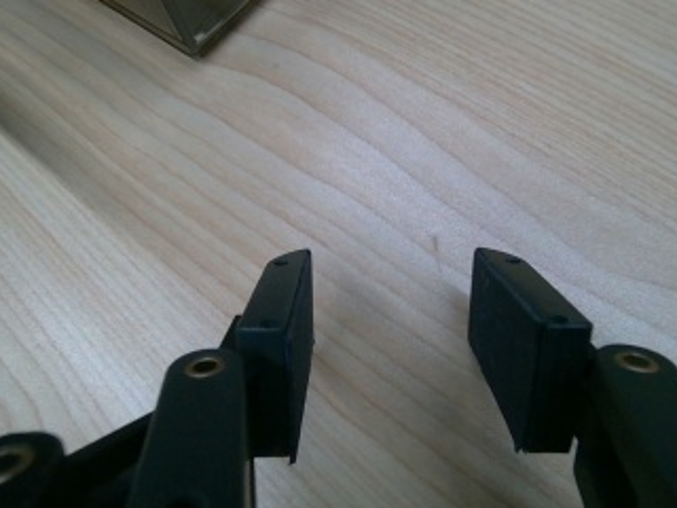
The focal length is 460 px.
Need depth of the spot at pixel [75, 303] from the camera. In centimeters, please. Looks like 12.4 centimeters.
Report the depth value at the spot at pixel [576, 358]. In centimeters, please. Around 6.7 centimeters.
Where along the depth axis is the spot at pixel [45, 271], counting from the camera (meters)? 0.129 meters, roughly.
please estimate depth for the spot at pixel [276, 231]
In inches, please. It's about 4.9 inches away.
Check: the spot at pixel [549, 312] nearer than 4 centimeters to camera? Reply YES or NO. NO
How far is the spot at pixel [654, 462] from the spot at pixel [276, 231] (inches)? I get 3.8 inches.
